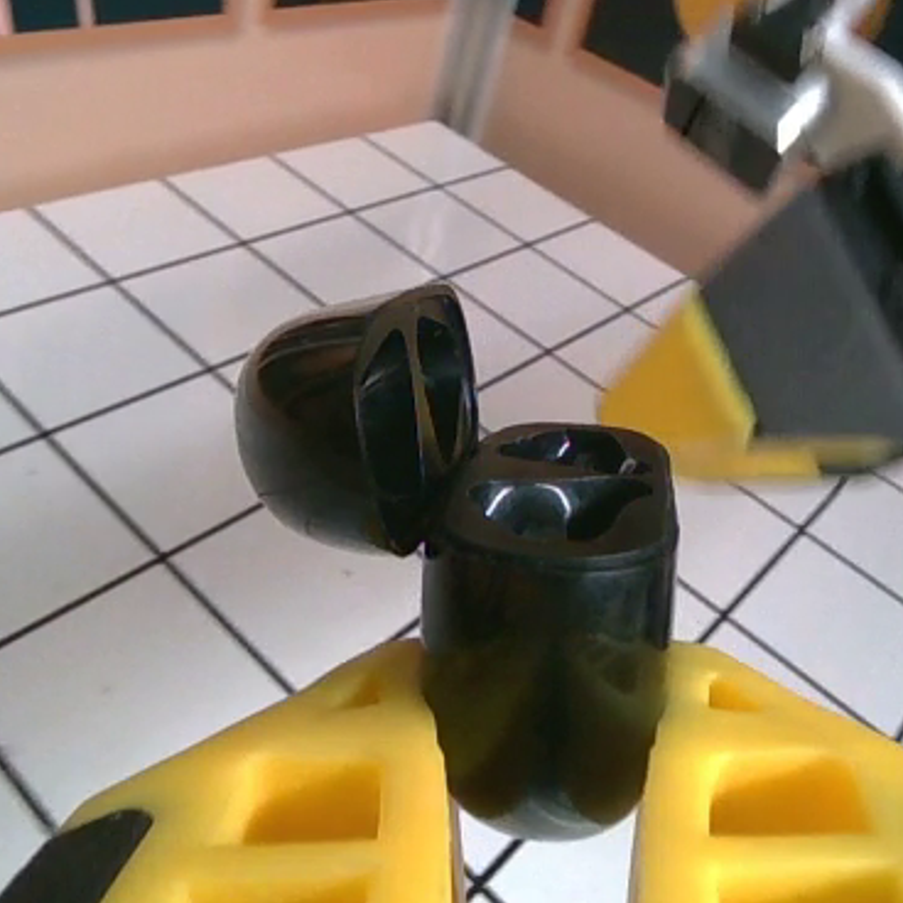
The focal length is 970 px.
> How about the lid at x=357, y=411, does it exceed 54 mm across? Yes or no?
No.
